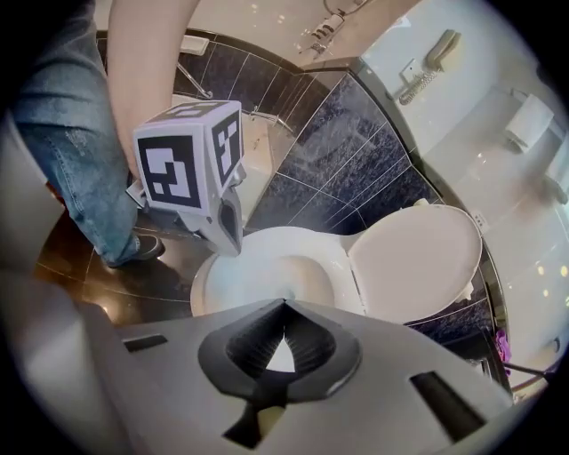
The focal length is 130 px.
Q1. How far into the scene is the surface at (255, 184), counting from the camera?
[A] 2.072 meters
[B] 0.564 meters
[C] 3.972 meters
[D] 1.081 meters
A1. B

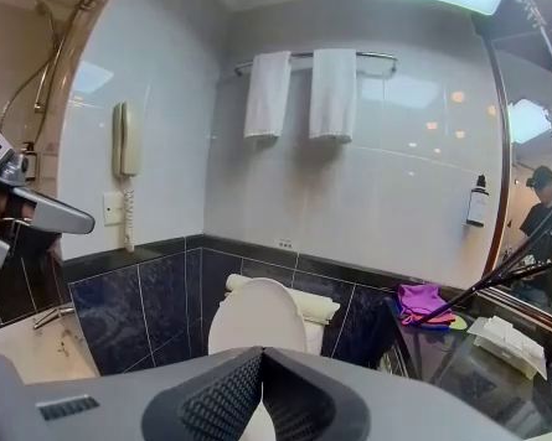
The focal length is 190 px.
Q2. How far into the scene is the lid located at (256, 315), counting from the camera?
[A] 0.161 meters
[B] 0.088 meters
[C] 0.540 meters
[D] 0.294 meters
A2. C

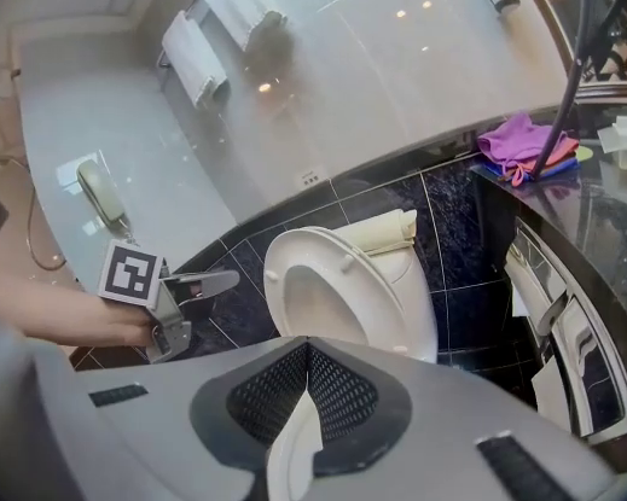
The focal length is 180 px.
Q3. How far into the scene is the seat located at (366, 280), counting from the camera?
[A] 0.357 meters
[B] 0.658 meters
A3. A

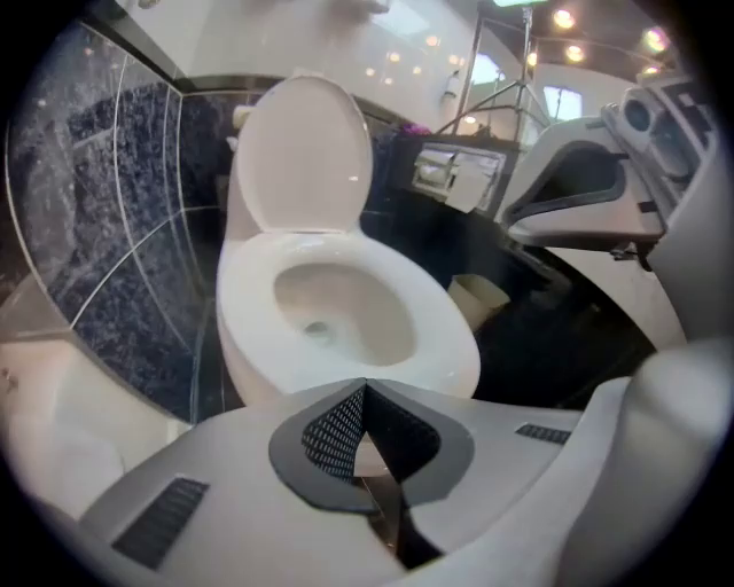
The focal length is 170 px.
Q4. How far into the scene is the bowl located at (343, 317), counting from the camera?
[A] 0.492 meters
[B] 1.020 meters
[C] 0.237 meters
[D] 2.113 meters
A4. A

